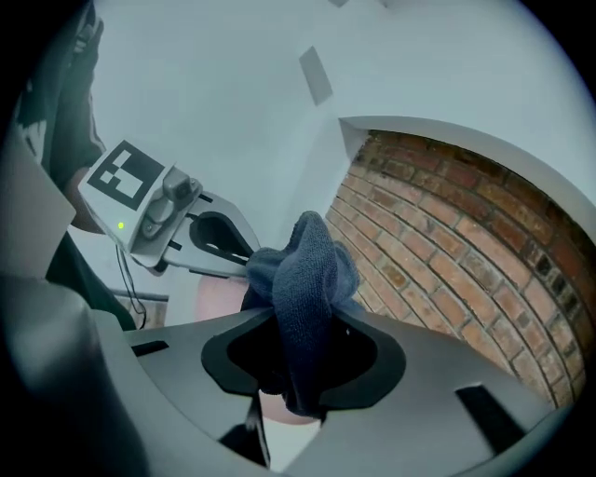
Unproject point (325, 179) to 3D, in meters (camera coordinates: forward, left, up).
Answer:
(0.623, -0.110, 0.263)

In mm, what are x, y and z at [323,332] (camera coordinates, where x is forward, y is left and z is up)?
(82, -14, -63)

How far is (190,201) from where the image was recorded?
0.123 metres

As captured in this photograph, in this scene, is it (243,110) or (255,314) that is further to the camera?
(243,110)

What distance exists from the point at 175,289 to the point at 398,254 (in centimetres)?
112.3

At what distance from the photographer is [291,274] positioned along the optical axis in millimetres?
91

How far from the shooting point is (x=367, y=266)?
48.2cm

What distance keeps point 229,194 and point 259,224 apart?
19.6cm

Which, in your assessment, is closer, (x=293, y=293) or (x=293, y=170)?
(x=293, y=293)

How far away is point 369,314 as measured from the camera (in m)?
0.082

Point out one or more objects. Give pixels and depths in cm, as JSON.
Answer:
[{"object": "dark blue towelling cloth", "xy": [307, 269], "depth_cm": 8.9}]

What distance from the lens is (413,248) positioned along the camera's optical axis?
35.6 centimetres

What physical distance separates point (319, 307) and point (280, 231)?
0.652 meters

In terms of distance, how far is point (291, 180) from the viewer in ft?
1.968

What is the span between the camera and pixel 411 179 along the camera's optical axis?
0.371 metres

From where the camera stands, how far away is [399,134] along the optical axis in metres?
0.398

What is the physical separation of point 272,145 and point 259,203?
0.258 metres

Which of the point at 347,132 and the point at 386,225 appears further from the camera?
the point at 347,132
